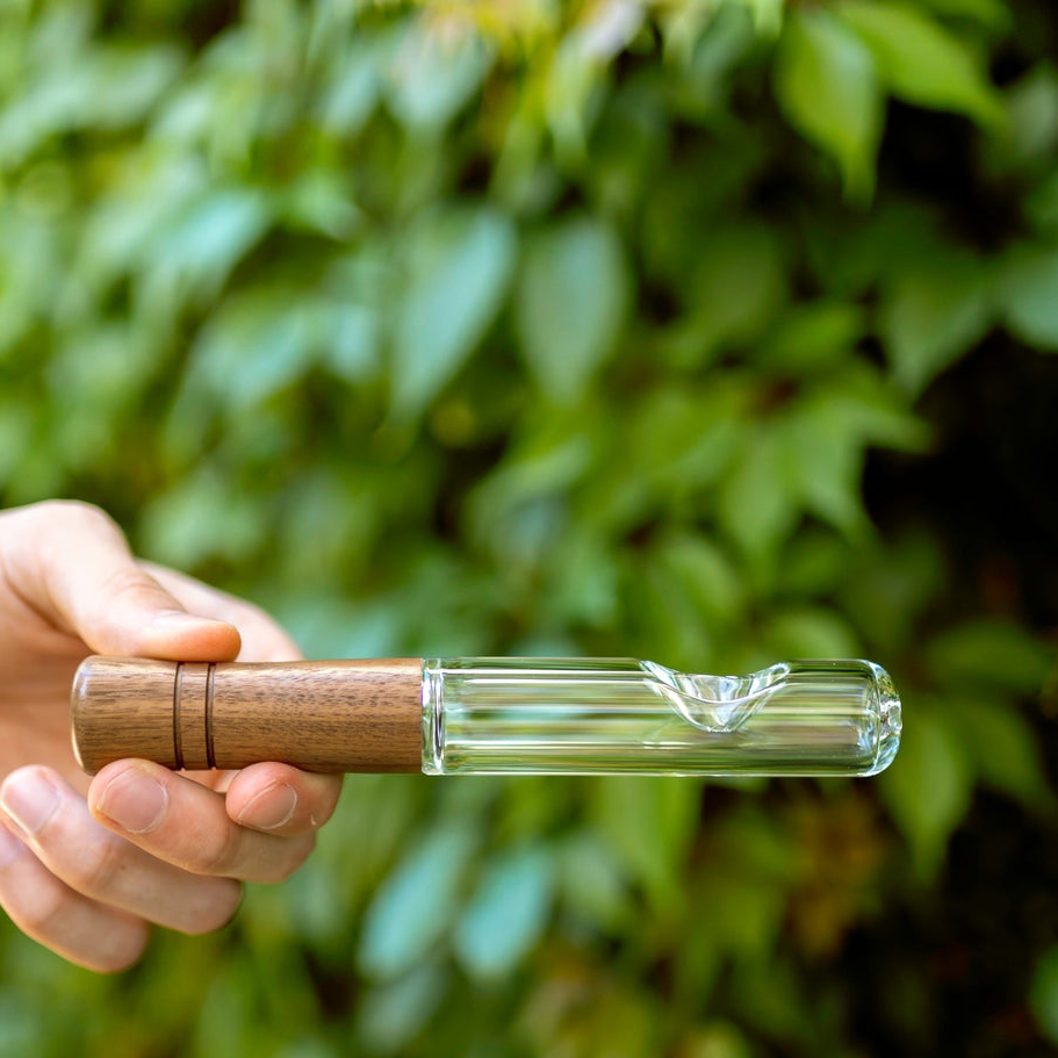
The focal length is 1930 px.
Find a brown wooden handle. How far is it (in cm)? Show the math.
Pixel: (249, 712)
Endpoints: (71, 710), (418, 718)
Apparent size = √((418 − 71)² + (718 − 710)²) = 347 px
Actual size ≈ 6.4 cm
Distance = focal length × actual size ÷ apparent size = 1930 × 6.4 ÷ 347 = 35.6 cm
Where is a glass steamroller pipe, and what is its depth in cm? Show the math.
Pixel: (489, 718)
Endpoints: (71, 712), (894, 724)
Apparent size = √((894 − 71)² + (724 − 712)²) = 823 px
Actual size ≈ 15.6 cm
Distance = focal length × actual size ÷ apparent size = 1930 × 15.6 ÷ 823 = 36.6 cm
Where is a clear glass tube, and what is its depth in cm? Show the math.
Pixel: (654, 717)
Endpoints: (420, 717), (899, 720)
Apparent size = √((899 − 420)² + (720 − 717)²) = 479 px
Actual size ≈ 9.1 cm
Distance = focal length × actual size ÷ apparent size = 1930 × 9.1 ÷ 479 = 36.7 cm
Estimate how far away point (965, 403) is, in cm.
54.3
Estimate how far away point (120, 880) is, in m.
0.401
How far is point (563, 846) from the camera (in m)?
0.535
